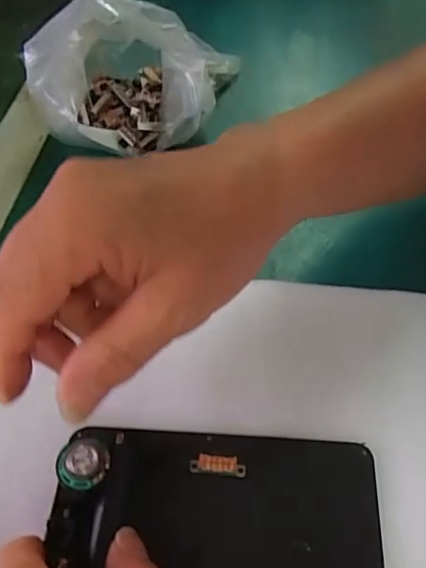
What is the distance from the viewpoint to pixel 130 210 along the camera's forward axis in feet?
0.596

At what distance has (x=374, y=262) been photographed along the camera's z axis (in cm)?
52.8

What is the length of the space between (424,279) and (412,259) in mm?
25

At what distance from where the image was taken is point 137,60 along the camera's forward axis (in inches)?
17.66

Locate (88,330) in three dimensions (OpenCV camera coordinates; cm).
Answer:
(-5.1, 2.0, 22.6)

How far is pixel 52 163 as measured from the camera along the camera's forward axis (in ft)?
1.228

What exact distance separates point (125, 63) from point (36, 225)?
30.7 centimetres

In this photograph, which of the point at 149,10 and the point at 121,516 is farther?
the point at 149,10

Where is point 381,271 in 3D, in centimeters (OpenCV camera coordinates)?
(16.8, -1.1, 53.2)

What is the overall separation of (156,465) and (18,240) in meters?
0.111

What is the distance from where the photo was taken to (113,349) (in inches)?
7.51

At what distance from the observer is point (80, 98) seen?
14.90 inches

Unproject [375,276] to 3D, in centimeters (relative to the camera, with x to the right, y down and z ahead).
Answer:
(16.2, -0.6, 53.3)

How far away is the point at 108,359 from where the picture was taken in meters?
0.191

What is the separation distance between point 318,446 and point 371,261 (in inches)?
12.71

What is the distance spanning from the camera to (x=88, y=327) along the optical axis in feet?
0.740

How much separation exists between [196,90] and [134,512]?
0.269 metres

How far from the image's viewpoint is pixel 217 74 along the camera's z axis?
0.430m

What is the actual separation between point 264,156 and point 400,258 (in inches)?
14.19
